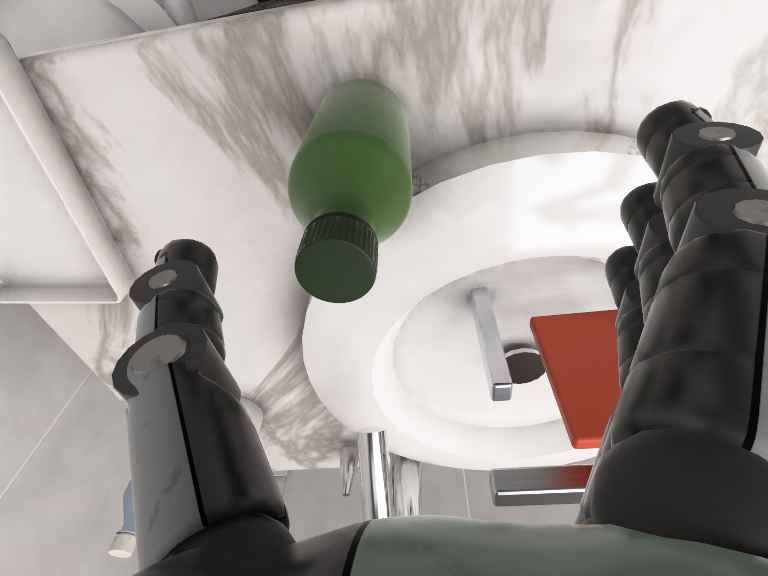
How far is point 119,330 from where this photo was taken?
1.491 ft

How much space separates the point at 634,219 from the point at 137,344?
13.5 cm

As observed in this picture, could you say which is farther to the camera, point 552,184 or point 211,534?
point 552,184

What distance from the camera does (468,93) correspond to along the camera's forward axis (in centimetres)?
28.9

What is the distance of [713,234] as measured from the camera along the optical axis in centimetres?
6.3

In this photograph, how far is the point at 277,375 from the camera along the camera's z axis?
1.638ft

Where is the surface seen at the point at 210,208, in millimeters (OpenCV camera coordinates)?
(-150, -69, 353)

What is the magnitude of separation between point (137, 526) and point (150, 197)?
0.343 meters

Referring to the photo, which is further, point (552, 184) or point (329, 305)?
point (329, 305)

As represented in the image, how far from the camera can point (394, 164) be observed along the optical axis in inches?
7.95

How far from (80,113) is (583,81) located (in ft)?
1.200

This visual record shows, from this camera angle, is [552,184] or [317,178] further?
[552,184]

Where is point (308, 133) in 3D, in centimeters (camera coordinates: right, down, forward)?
(-4.1, -8.5, 22.4)

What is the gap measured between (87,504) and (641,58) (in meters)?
1.187

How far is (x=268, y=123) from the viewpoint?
1.002 ft

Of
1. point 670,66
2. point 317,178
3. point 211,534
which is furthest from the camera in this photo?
point 670,66

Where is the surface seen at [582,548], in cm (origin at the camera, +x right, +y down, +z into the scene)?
(1.7, 2.2, 3.4)

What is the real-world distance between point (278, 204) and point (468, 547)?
342 mm

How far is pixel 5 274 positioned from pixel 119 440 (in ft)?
2.432

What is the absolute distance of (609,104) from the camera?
0.956ft

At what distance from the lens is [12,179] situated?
13.25 inches

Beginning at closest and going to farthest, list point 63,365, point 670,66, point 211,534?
point 211,534 → point 670,66 → point 63,365

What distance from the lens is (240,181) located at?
336 mm
